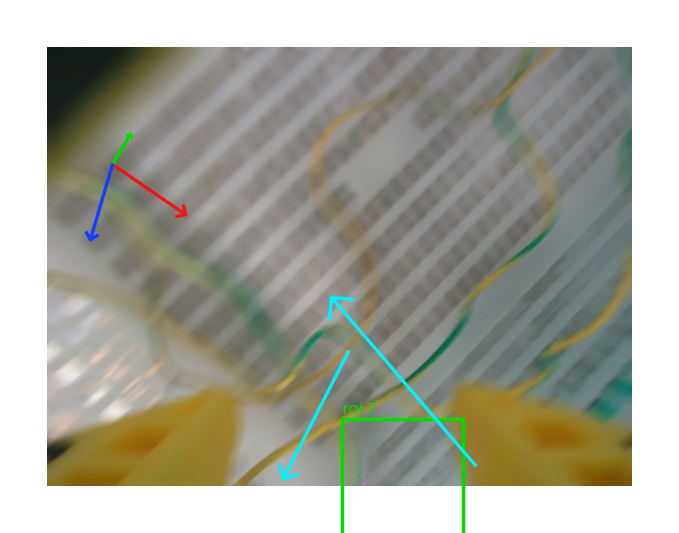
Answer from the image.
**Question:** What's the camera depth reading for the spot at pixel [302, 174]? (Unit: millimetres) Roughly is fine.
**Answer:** 171

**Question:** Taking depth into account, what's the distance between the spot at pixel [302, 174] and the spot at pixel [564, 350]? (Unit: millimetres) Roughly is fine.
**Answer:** 142

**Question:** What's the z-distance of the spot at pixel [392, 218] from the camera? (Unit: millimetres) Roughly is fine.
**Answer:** 181

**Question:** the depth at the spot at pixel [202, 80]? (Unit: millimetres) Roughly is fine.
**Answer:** 159

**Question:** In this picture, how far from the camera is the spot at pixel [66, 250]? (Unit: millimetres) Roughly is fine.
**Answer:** 161

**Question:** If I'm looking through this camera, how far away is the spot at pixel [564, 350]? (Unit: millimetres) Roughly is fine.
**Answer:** 154

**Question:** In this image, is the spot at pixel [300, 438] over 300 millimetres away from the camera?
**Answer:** no

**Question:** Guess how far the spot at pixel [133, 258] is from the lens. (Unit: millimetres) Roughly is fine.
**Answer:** 166

